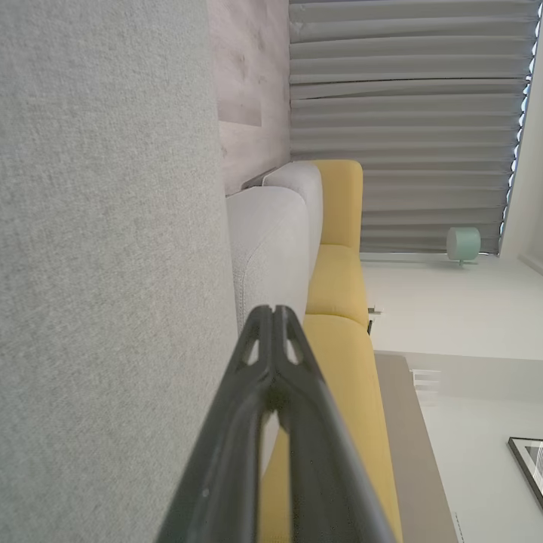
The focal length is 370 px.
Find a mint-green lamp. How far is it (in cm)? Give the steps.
Location: (463, 243)
Edges: (463, 227), (463, 265)
Size in the image = 265 - 227 = 38 px
Real size ≈ 31.9 cm
Depth = focal length × real size / size in the image = 370 × 31.9 / 38 = 310.6 cm
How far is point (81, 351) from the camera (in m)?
0.156
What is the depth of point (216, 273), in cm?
33.0
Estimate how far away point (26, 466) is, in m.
0.131
